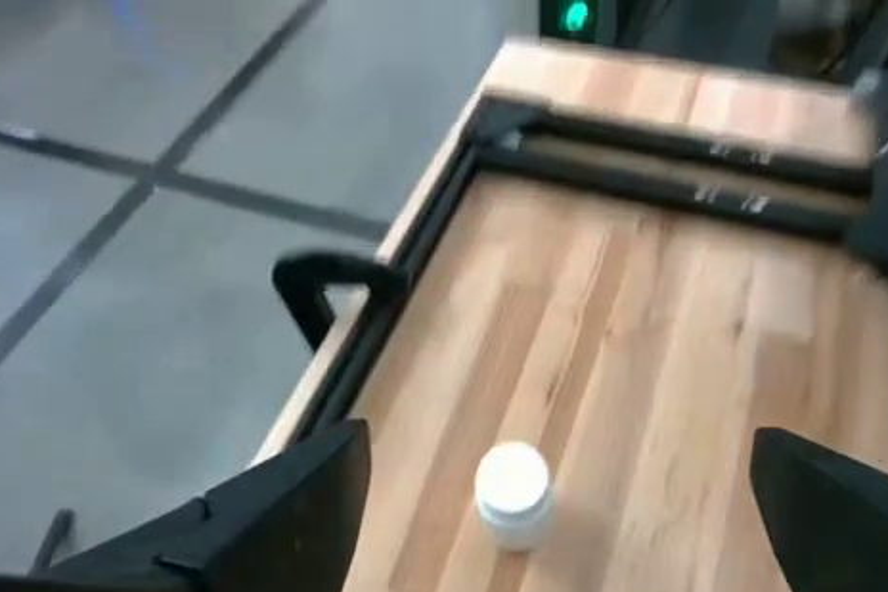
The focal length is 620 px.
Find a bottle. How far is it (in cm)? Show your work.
Position in the image: (513, 499)
Endpoints: (475, 497), (552, 497)
Span in pixels = 552 − 475 = 77 px
True span ≈ 3.8 cm
Distance from the camera = focal length × true span ÷ span in pixels = 620 × 3.8 ÷ 77 = 30.6 cm
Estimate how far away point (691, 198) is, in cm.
48.0
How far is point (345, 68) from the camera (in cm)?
204.3
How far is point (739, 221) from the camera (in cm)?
47.6
